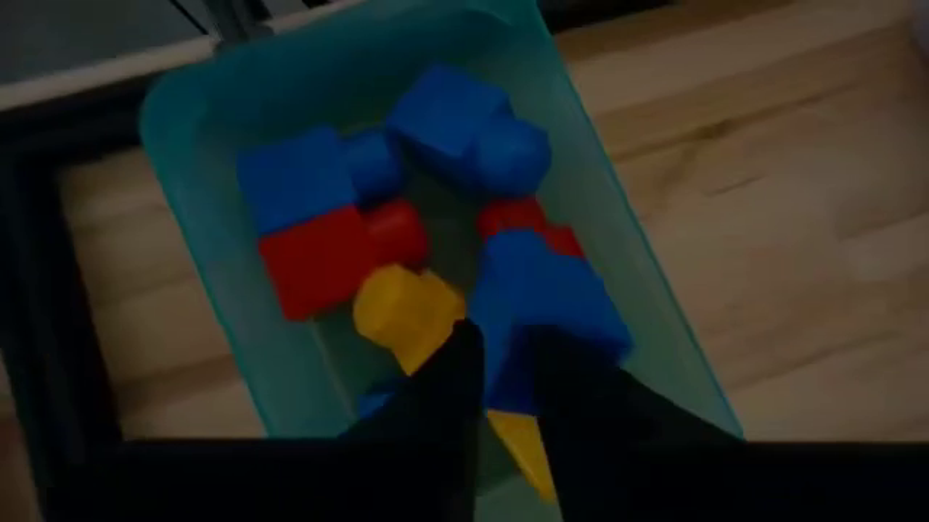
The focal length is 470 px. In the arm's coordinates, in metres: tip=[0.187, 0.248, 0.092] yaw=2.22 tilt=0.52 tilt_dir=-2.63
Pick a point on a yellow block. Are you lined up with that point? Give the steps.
Yellow block: pixel (408, 311)
Where the gripper would land: (511, 347)
Gap right in the image ≈ -0.027 m
Gap up in the image ≈ 0.011 m
Image right, in the arm's axes = (cos(yaw), sin(yaw)) = (cos(2.22), sin(2.22)) = (-0.605, 0.797)
Image up, in the arm's axes = (-sin(yaw), cos(yaw)) = (-0.797, -0.605)
Move = gap right × image right + gap up × image up = -0.027 × (-0.605, 0.797) + 0.011 × (-0.797, -0.605) = (0.008, -0.028) m
Goal = tip + move = (0.187, 0.248) + (0.008, -0.028) = (0.195, 0.220) m
Distance to move = √(0.008² + (-0.028)²) = 0.029 m
Lined up (within 0.02 m)? 0.029 ≥ 0.02, so no
